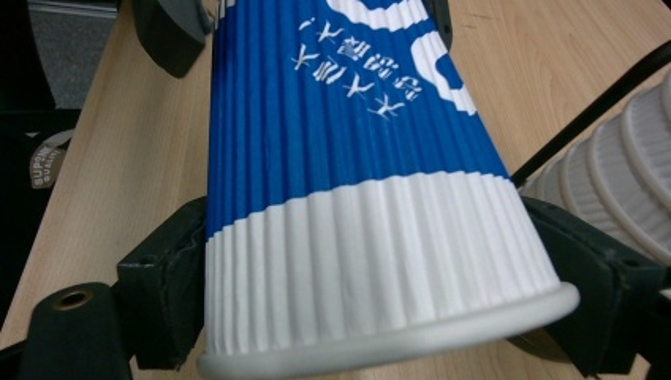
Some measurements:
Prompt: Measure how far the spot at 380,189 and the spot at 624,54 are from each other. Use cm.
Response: Roughly 44.0 centimetres.

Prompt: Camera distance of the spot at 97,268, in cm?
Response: Roughly 16.0 centimetres.

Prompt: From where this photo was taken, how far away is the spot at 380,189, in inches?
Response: Roughly 2.1 inches.

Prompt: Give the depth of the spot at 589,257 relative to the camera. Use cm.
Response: Roughly 6.3 centimetres.

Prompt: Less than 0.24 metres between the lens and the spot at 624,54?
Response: No.

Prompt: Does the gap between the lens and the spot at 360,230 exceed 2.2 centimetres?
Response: Yes.

